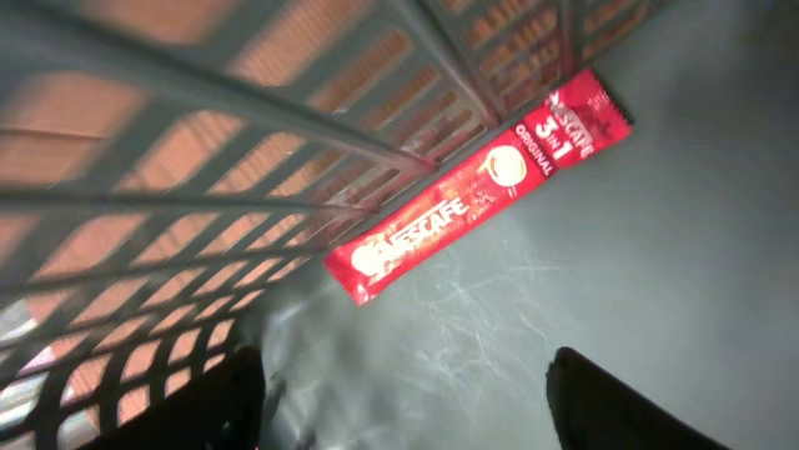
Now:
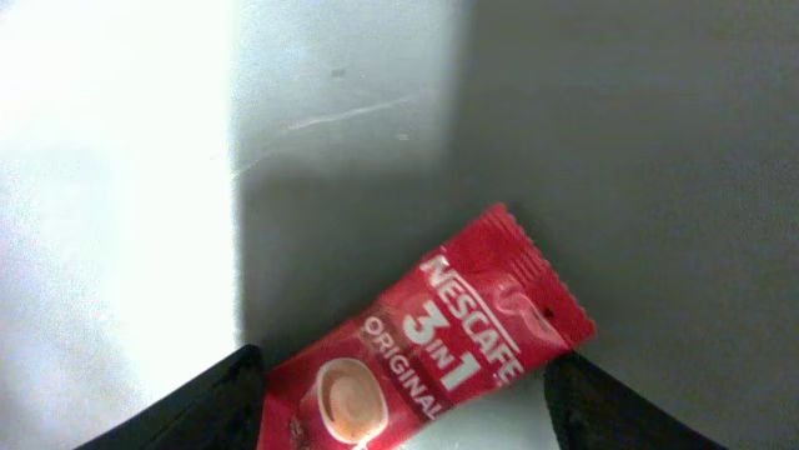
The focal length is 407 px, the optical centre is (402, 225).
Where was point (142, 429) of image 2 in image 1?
on the gripper
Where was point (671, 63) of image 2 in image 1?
[703, 274]
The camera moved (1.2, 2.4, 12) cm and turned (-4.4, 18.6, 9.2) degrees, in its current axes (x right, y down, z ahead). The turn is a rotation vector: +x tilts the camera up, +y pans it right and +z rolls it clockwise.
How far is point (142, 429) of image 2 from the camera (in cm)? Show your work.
In image 1: it moves with the camera, so can't triangulate
Depth by eye ≈ 5.9 cm
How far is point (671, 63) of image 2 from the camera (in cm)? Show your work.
In image 1: (703, 274)
Lens distortion: small
With the camera's turn undone = (703, 274) rotated by (4.4, -18.6, -9.2) degrees = (534, 206)
Shift in y = 206 - 63 = 143 px
Pixels from centre = 206 - 225 = -19 px
Depth = (focal length · move down - pixels from centre · move ahead) / shift = (407 · 2.4 - (-19) · 12) / 143 = (976.8 - (-228)) / 143 = 1204.8 / 143 = 8.4 cm
